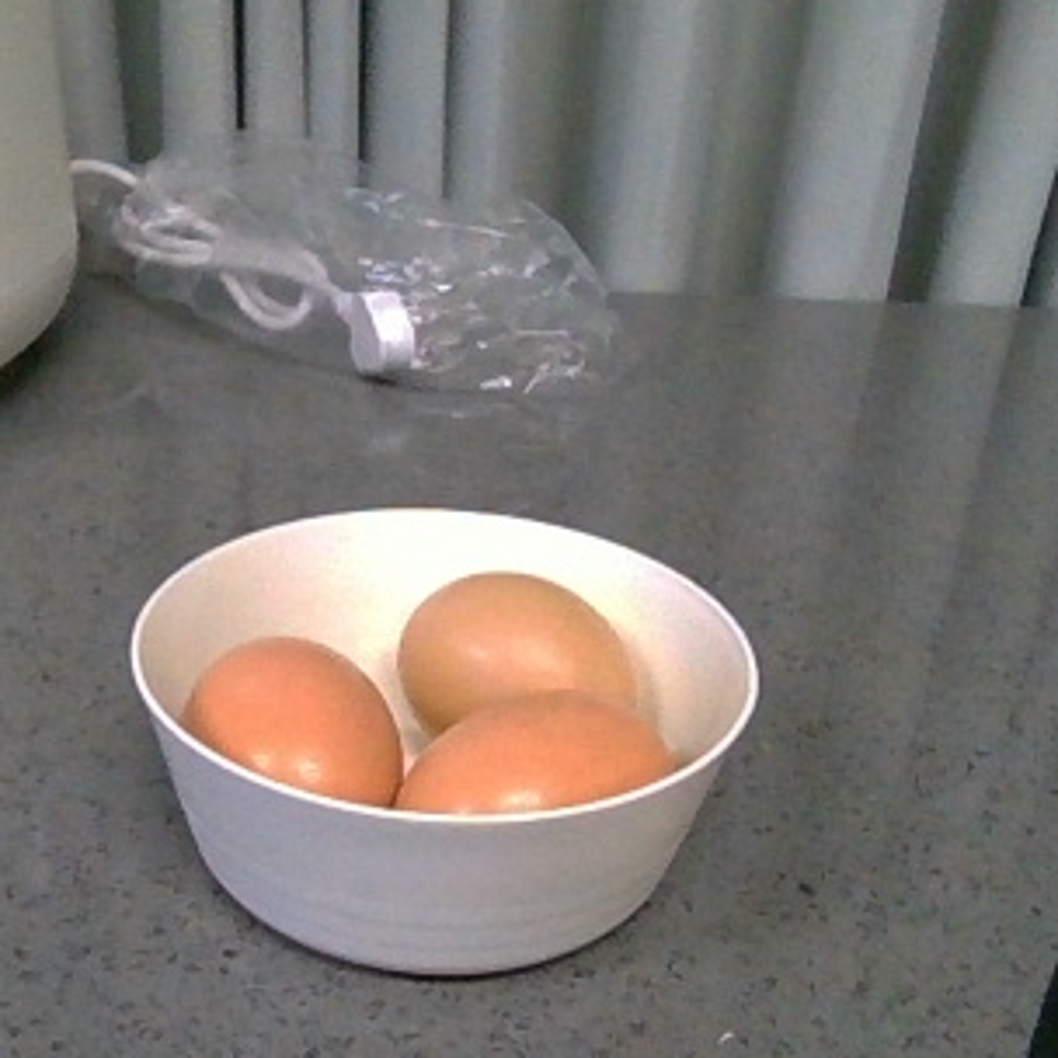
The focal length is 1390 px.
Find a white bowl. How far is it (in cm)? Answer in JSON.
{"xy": [381, 889], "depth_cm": 23.0}
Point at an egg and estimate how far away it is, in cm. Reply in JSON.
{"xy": [287, 708], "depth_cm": 25.6}
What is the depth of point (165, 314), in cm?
60.7
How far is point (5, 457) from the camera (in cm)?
46.4
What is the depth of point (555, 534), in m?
0.305
